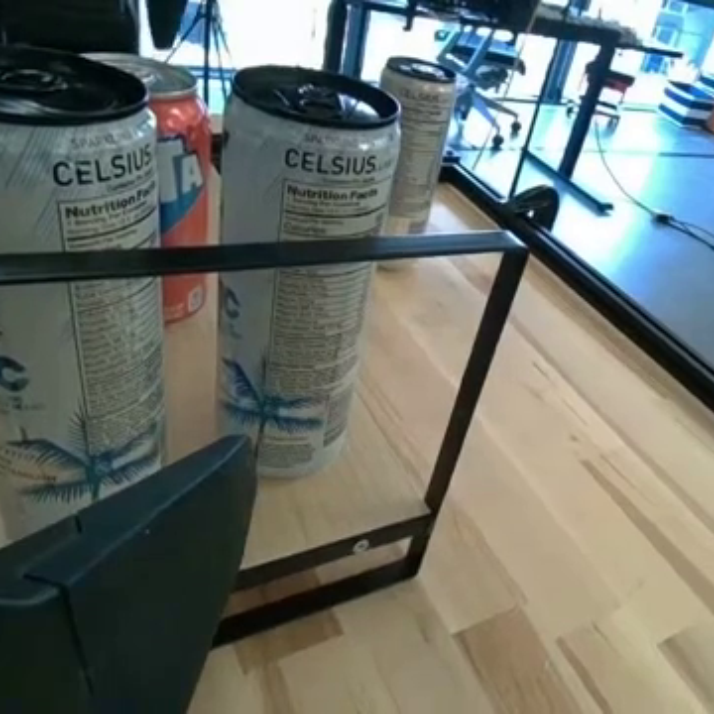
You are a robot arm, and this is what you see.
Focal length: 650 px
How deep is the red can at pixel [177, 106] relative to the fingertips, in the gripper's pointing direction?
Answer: 20.6 centimetres
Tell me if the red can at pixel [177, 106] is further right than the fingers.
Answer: No
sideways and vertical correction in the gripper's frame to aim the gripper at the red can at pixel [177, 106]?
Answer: Left 12.8 centimetres / up 6.0 centimetres
